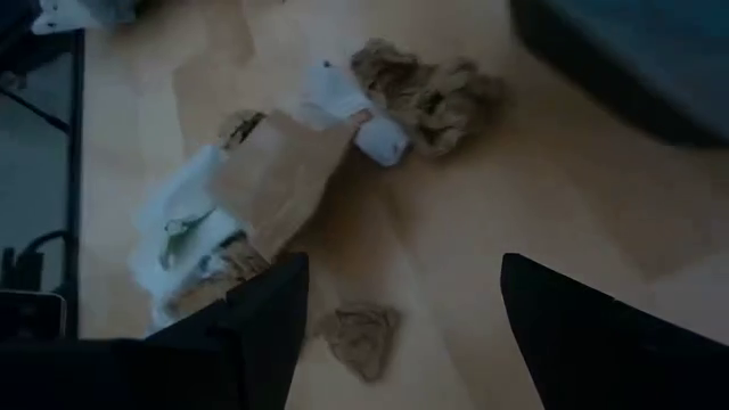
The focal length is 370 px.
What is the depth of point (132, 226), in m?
0.29
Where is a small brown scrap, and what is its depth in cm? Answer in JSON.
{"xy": [359, 335], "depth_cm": 17.8}
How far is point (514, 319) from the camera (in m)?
0.10
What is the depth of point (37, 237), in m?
0.33
